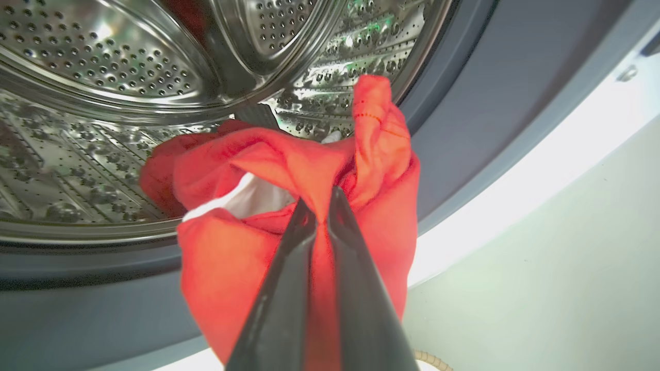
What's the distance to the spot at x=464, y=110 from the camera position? Around 155 millimeters
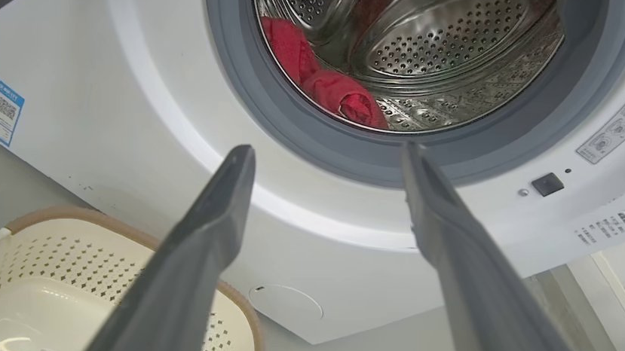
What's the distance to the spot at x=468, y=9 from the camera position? Around 618 millimeters
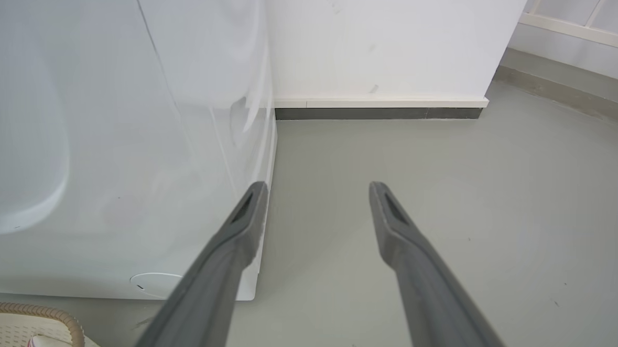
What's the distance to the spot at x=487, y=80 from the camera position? Around 784 millimeters
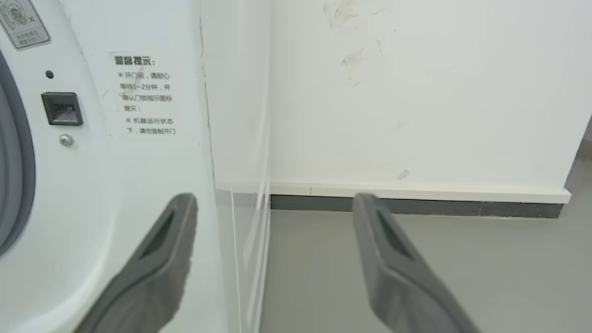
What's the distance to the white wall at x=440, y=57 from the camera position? Around 812 millimeters
